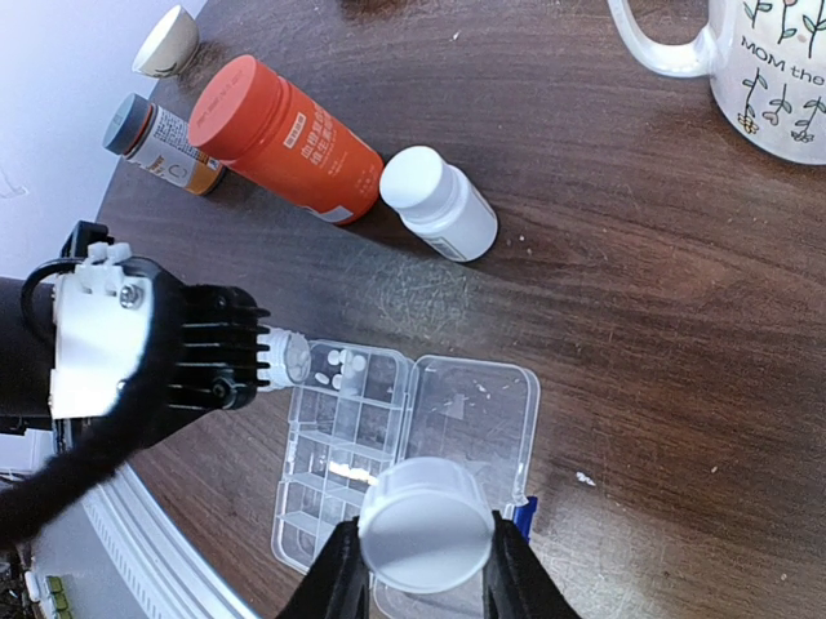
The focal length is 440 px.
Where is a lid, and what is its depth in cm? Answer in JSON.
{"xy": [124, 129], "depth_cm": 26.4}
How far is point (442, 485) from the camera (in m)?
0.082
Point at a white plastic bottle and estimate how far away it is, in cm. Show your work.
Pixel: (443, 209)
Opposite edges: (413, 231), (466, 178)
Apparent size = √((466 − 413)² + (231 − 178)²) = 75 px
True size ≈ 3.1 cm
Depth = focal length × true size / apparent size = 440 × 3.1 / 75 = 18.2 cm
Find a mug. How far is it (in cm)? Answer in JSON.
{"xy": [758, 48], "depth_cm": 10.2}
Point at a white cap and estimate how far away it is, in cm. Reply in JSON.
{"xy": [426, 521], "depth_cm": 8.0}
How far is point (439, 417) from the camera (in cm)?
20.2
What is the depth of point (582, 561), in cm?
15.4
